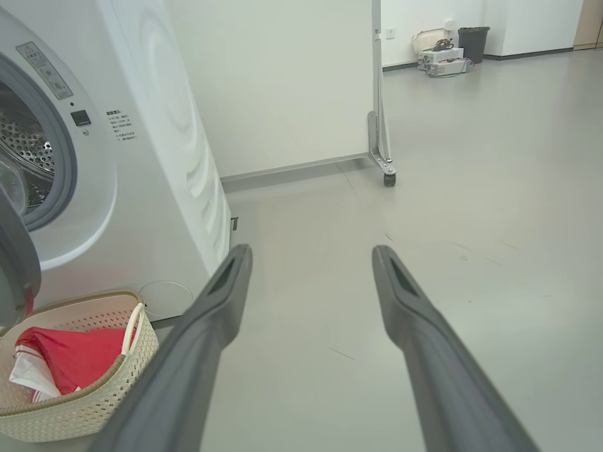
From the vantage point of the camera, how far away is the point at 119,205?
51.5 cm

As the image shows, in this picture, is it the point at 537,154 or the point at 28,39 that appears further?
the point at 537,154

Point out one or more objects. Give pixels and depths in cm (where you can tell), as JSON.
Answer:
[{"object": "steel drum", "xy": [17, 135]}, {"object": "washing machine", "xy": [149, 163], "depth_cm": 49.3}, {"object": "basket", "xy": [87, 408], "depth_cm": 43.0}]

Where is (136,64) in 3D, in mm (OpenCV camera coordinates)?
(-244, -237, 463)

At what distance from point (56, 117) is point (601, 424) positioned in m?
0.888

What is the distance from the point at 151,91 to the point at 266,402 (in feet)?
1.812

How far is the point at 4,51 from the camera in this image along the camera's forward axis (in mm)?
393

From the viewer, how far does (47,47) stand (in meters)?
0.400

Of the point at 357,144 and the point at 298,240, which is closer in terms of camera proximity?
the point at 298,240

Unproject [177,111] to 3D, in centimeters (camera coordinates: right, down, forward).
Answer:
(-26.6, -24.4, 67.1)

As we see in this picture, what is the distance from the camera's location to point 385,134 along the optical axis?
45.10 inches

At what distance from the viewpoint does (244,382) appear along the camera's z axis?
540 mm

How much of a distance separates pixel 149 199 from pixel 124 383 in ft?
0.982

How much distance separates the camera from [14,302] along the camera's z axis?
35.2cm

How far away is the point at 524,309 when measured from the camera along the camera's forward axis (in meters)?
0.562

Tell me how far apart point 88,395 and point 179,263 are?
0.853 ft

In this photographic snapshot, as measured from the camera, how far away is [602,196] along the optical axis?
799mm
